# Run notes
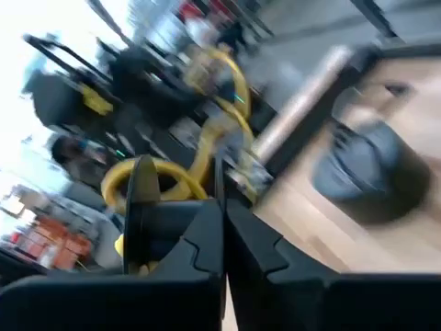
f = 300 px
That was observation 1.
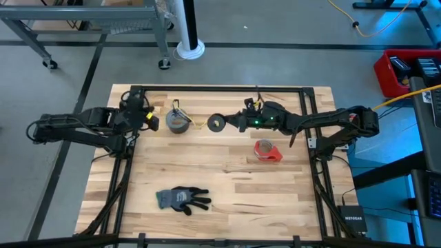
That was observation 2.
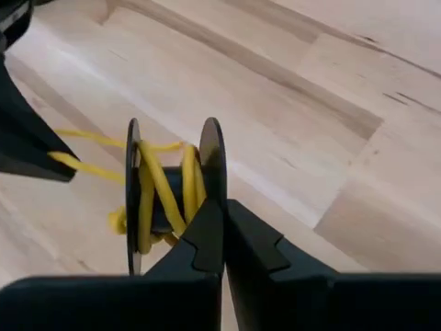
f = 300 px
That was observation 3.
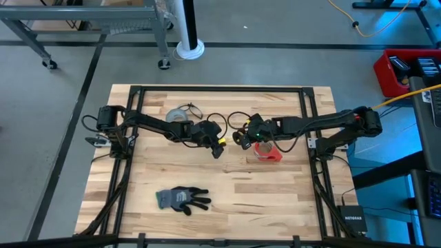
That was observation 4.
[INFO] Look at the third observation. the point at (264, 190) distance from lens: 0.2m
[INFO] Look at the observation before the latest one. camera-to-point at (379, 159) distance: 0.2m
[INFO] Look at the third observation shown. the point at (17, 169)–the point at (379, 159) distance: 0.2m
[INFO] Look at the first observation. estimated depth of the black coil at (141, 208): 0.1m
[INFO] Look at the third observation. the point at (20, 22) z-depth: 0.2m
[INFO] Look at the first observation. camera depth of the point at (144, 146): 0.4m
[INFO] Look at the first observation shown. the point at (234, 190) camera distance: 0.6m
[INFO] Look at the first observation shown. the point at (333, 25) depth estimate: 2.9m
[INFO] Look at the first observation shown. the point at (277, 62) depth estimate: 3.5m
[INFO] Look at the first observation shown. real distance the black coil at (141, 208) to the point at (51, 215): 4.5m
